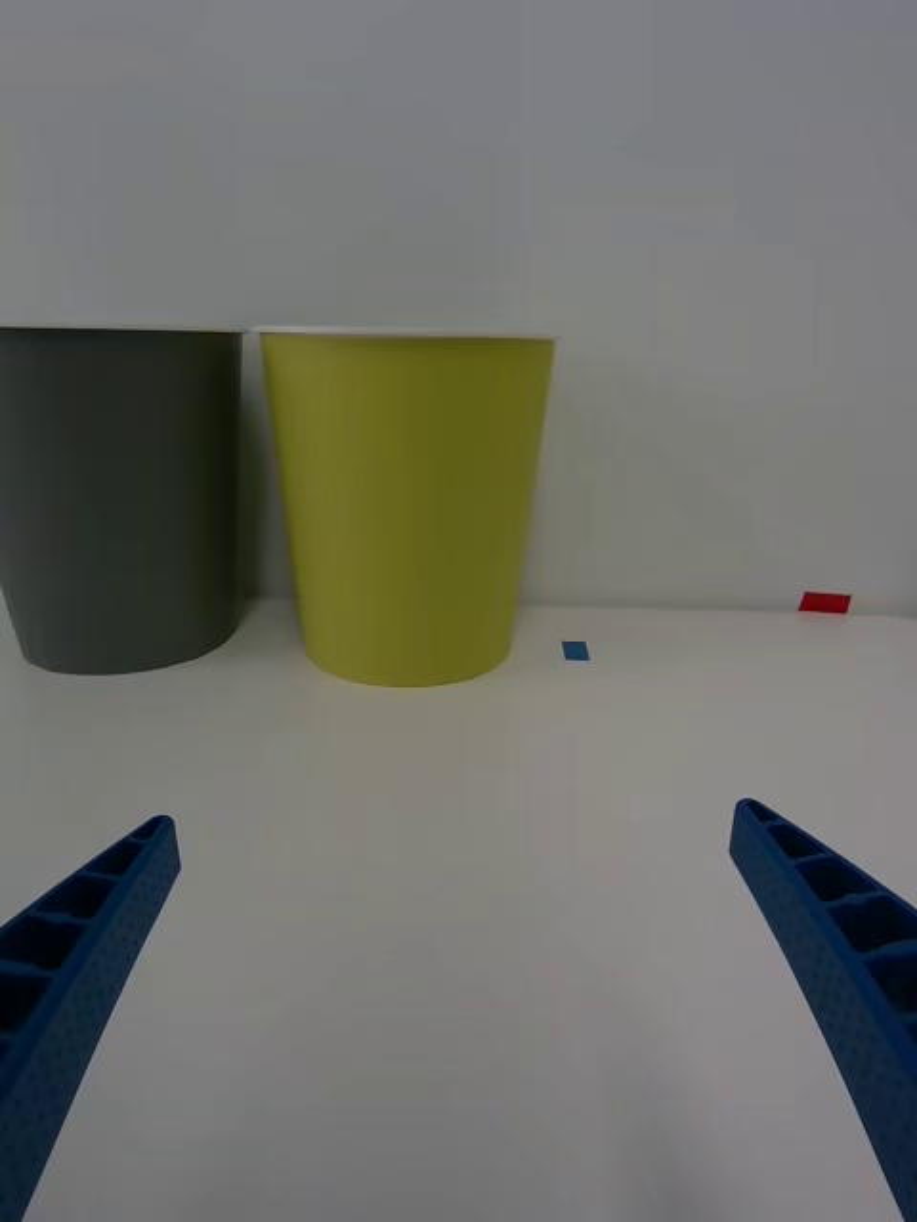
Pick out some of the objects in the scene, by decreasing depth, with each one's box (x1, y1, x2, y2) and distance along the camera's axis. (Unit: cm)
1. dark gray cup: [0, 328, 241, 674]; 45.8 cm
2. yellow cup: [262, 328, 554, 685]; 44.5 cm

